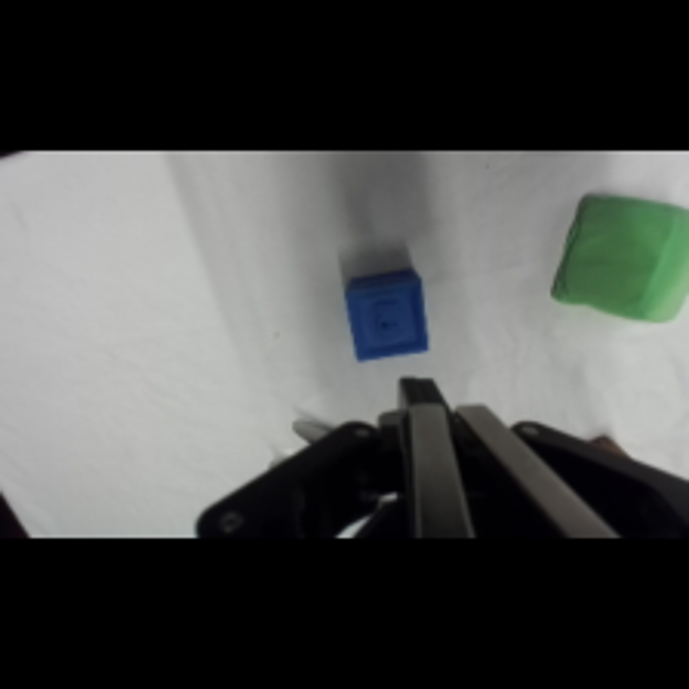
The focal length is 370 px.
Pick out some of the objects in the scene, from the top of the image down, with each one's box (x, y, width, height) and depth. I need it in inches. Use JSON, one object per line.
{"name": "green block", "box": [554, 197, 135, 126], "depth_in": 10.5}
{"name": "blue cube", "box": [348, 271, 80, 89], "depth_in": 10.6}
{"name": "silver metal object", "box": [292, 421, 40, 22], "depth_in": 14.1}
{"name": "brown object", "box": [591, 437, 40, 21], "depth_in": 13.4}

